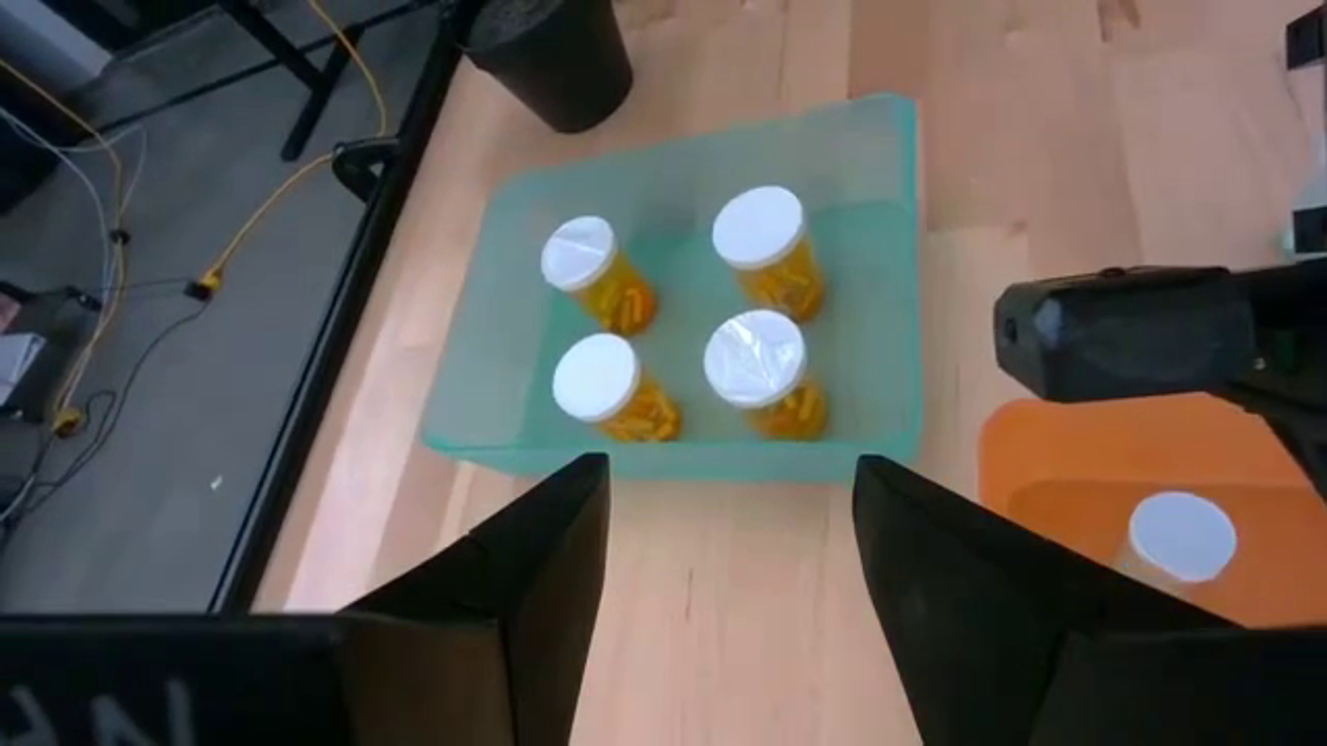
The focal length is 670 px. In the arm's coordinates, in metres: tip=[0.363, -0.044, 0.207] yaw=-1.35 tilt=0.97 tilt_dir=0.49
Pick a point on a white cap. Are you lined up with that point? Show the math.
White cap: pixel (1182, 533)
Spot straight below the gripper: (885, 684)
Error right in the image ≈ 0.101 m
Error up in the image ≈ 0.026 m
Image right, in the arm's axes = (cos(yaw), sin(yaw)) = (cos(-1.35), sin(-1.35)) = (0.219, -0.976)
Image up, in the arm's axes = (-sin(yaw), cos(yaw)) = (0.976, 0.219)
Move = error right · image right + error up · image up = 0.101 · (0.219, -0.976) + 0.026 · (0.976, 0.219) = (0.047, -0.093) m
New position = tip + move = (0.363, -0.044) + (0.047, -0.093) = (0.410, -0.137) m
Distance to move = √(0.047² + (-0.093)²) = 0.104 m
Lined up (within 0.02 m)? 0.104 ≥ 0.02, so no
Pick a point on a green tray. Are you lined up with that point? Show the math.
Green tray: pixel (685, 311)
Spot straight below the gripper: (885, 684)
Error right in the image ≈ -0.079 m
Error up in the image ≈ 0.209 m
Image right, in the arm's axes = (cos(yaw), sin(yaw)) = (cos(-1.35), sin(-1.35)) = (0.219, -0.976)
Image up, in the arm's axes = (-sin(yaw), cos(yaw)) = (0.976, 0.219)
Move = error right · image right + error up · image up = -0.079 · (0.219, -0.976) + 0.209 · (0.976, 0.219) = (0.187, 0.123) m
New position = tip + move = (0.363, -0.044) + (0.187, 0.123) = (0.550, 0.079) m
Distance to move = √(0.187² + 0.123²) = 0.224 m
Lined up (within 0.02 m)? 0.224 ≥ 0.02, so no
